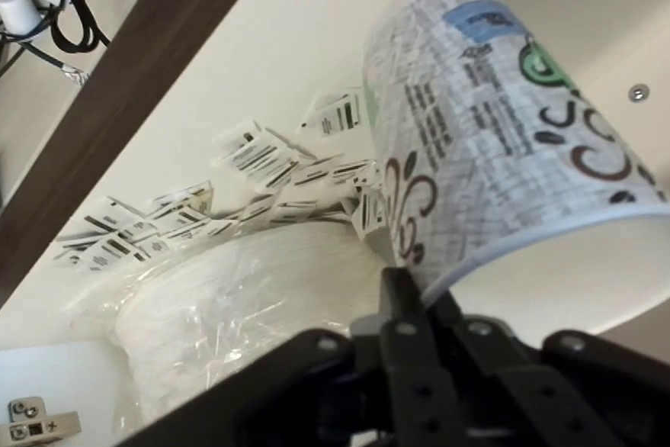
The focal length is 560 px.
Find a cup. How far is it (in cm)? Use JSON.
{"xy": [538, 226], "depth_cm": 13.2}
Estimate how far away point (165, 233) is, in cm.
36.7
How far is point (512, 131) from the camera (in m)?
0.15
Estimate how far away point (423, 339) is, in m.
0.12
